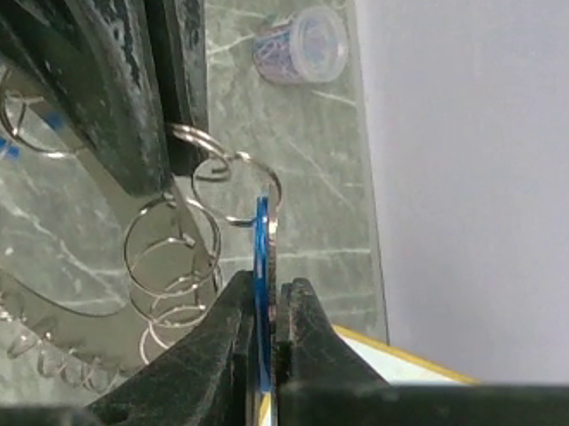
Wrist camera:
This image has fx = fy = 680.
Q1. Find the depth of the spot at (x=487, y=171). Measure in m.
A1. 0.616 m

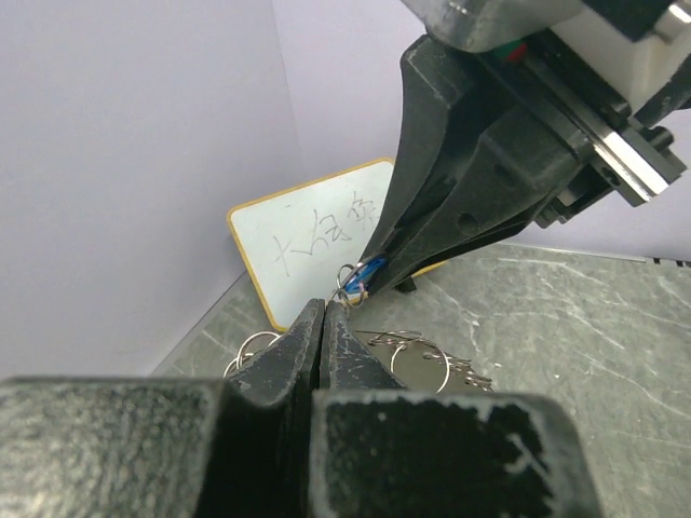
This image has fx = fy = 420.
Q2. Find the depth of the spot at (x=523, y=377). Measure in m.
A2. 0.507 m

